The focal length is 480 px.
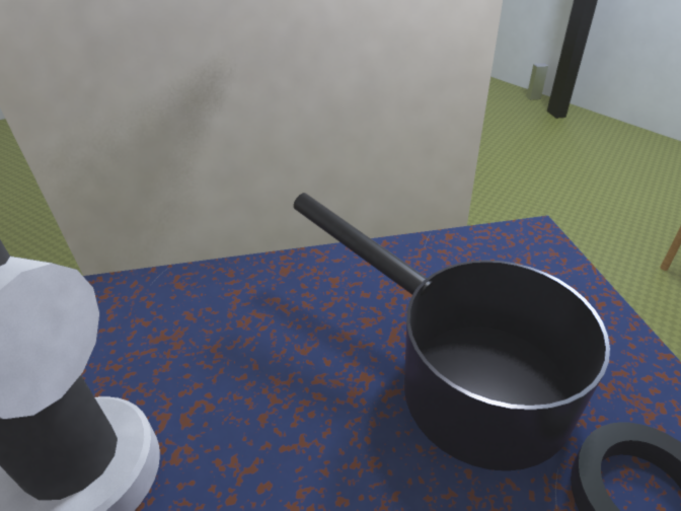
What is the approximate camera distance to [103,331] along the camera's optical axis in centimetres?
54.6

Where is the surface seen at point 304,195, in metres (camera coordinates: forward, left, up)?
(0.517, 0.037, 0.065)

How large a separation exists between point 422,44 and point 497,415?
0.64 meters

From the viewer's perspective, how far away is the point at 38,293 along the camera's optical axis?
282 mm

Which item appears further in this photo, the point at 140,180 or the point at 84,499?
the point at 140,180

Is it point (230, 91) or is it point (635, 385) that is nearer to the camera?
point (635, 385)

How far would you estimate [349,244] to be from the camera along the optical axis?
1.591ft

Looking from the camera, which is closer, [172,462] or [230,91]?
[172,462]

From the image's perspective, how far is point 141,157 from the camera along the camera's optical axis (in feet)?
2.73

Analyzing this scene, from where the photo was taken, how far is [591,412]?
0.43 m

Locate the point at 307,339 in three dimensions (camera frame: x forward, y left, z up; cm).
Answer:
(52.3, 3.4, -9.0)

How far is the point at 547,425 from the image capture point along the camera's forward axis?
353 mm

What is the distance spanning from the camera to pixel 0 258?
0.28 m

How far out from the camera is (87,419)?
357 millimetres

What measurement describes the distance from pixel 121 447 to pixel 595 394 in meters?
0.43

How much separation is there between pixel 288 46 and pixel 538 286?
21.35 inches

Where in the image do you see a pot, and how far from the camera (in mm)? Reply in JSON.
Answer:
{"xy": [488, 352], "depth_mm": 492}

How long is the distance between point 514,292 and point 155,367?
1.227 feet
